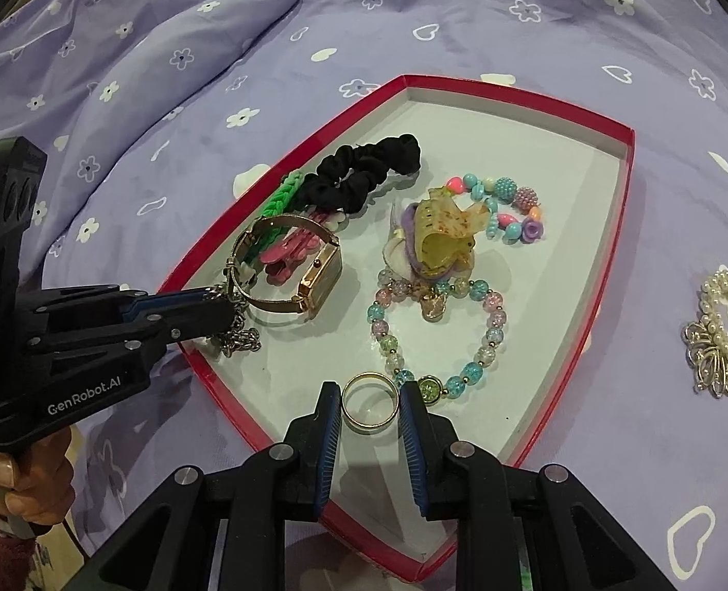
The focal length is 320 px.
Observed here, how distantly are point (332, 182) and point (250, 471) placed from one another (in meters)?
0.179

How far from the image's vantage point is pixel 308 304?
15.5 centimetres

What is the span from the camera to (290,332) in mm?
162

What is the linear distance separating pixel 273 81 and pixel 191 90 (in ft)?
0.718

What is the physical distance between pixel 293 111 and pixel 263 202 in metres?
0.145

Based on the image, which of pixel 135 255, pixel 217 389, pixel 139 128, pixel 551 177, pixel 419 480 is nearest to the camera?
pixel 419 480

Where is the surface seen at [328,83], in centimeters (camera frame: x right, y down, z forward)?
(-4.0, -24.2, 30.1)

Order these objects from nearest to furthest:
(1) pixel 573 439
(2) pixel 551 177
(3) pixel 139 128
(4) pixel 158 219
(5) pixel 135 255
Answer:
(1) pixel 573 439 → (2) pixel 551 177 → (5) pixel 135 255 → (4) pixel 158 219 → (3) pixel 139 128

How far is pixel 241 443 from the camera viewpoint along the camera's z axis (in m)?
0.121

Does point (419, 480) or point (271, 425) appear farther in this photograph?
point (271, 425)

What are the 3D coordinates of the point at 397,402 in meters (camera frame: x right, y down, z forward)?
(0.014, 0.044, 0.124)

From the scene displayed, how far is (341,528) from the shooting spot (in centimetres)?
8.4

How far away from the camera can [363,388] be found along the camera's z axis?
0.134 meters

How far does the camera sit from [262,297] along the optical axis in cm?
17.8

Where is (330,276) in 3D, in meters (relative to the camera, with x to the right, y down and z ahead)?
(-0.017, -0.010, 0.161)

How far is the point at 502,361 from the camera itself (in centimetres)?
12.4

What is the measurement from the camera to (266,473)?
6.8cm

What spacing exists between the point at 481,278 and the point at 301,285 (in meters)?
0.087

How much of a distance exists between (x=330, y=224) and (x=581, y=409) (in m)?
0.167

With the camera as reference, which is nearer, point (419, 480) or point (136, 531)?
point (136, 531)

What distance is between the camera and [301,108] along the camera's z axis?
0.285 meters

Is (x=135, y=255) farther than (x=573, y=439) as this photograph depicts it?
Yes

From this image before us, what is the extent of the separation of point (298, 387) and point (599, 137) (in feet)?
0.867
